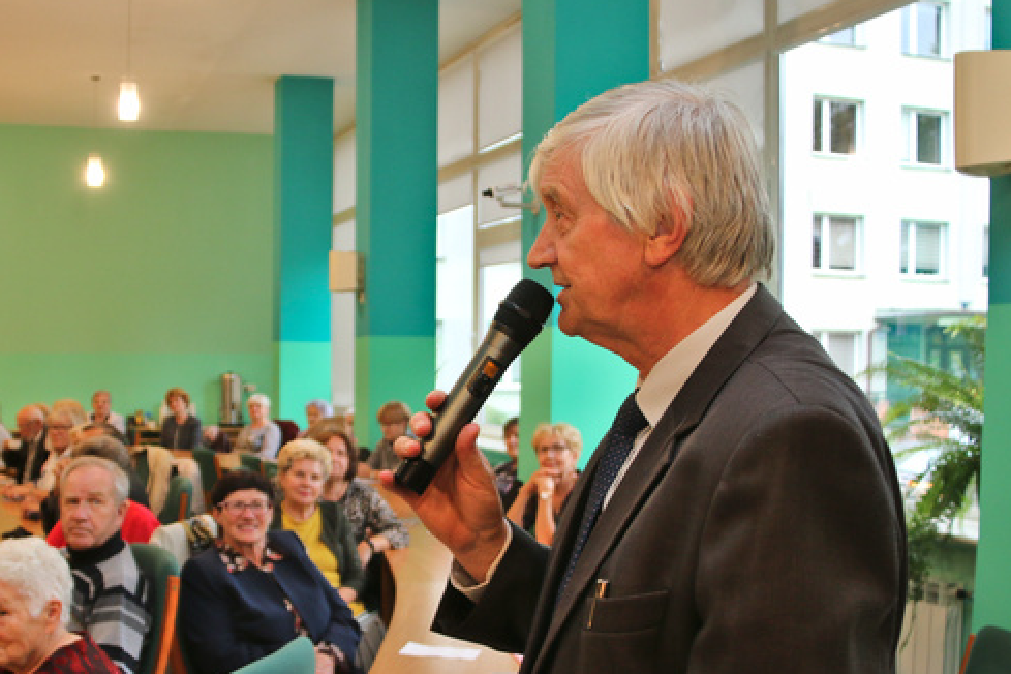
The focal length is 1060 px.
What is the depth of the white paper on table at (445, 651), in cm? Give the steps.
Edges: (400, 648), (480, 654)
Real size ≈ 23.9 cm
Size in the image = sqrt((480 - 400)^2 + (654 - 648)^2) = 80 px
Depth = focal length * real size / size in the image = 1060 * 23.9 / 80 = 316.7 cm
